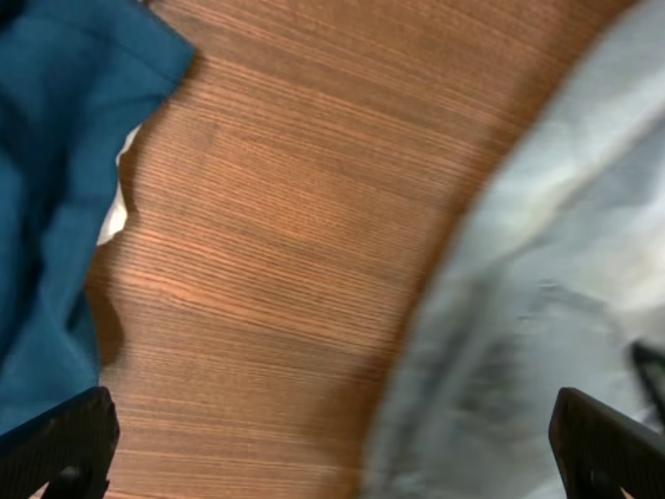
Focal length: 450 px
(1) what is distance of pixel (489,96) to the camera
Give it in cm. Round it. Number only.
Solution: 27
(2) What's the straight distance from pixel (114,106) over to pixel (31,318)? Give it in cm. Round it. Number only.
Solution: 11
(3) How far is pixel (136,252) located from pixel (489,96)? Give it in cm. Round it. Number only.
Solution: 22
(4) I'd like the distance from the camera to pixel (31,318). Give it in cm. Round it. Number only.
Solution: 21
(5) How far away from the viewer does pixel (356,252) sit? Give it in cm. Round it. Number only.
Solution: 27
